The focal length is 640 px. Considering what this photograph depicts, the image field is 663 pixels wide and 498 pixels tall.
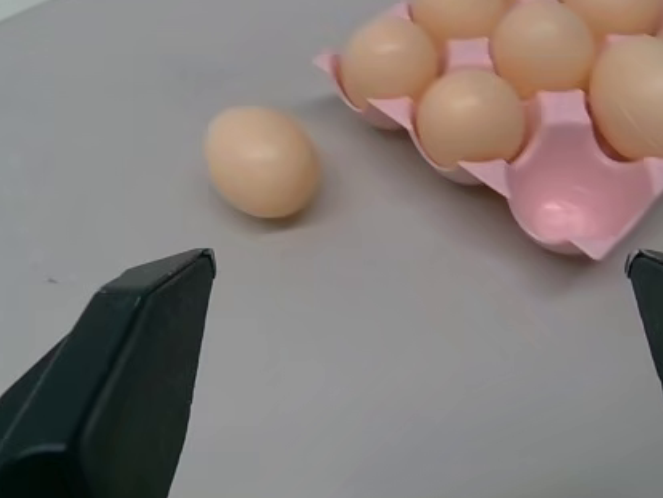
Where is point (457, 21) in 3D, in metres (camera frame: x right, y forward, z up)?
(0.050, 0.247, 0.091)

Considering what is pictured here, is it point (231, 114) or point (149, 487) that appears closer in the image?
point (149, 487)

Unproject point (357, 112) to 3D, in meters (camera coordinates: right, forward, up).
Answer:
(0.010, 0.245, 0.053)

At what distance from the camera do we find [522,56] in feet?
0.75

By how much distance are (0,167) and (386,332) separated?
15.9 cm

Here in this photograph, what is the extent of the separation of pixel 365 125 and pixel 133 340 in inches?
7.75

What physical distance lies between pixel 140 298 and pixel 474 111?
16.2 cm

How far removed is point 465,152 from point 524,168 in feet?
0.08

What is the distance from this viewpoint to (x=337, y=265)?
0.21m

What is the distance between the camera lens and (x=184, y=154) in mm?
244

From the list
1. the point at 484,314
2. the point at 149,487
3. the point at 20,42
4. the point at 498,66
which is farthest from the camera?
the point at 20,42

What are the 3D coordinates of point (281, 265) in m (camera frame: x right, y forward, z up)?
(-0.017, 0.211, -0.005)

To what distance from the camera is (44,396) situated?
0.06 meters

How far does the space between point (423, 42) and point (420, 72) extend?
0.01 metres

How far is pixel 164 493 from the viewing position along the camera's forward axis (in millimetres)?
79

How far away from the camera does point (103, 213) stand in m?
0.23

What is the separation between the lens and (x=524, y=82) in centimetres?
23.2

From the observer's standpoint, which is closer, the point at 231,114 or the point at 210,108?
the point at 231,114

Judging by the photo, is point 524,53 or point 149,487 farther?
point 524,53

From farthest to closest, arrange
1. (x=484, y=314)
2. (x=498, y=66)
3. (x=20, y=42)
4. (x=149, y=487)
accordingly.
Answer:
1. (x=20, y=42)
2. (x=498, y=66)
3. (x=484, y=314)
4. (x=149, y=487)

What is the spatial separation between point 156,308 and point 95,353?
1.0 centimetres

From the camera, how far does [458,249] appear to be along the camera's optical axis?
0.21 m

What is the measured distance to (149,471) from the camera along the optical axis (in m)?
0.07
